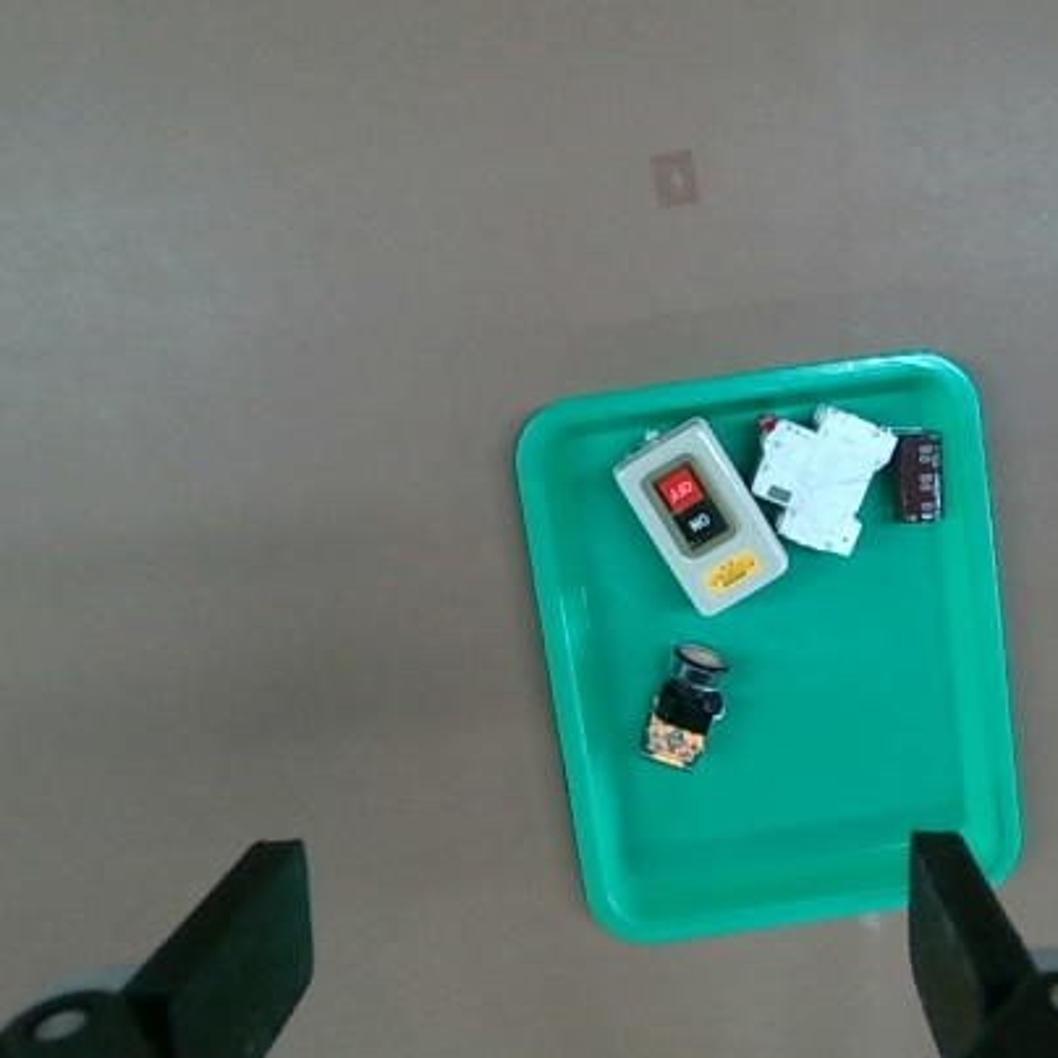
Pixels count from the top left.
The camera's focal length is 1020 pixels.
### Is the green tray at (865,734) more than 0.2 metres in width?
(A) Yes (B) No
A

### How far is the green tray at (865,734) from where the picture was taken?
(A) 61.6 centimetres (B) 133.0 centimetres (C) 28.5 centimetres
A

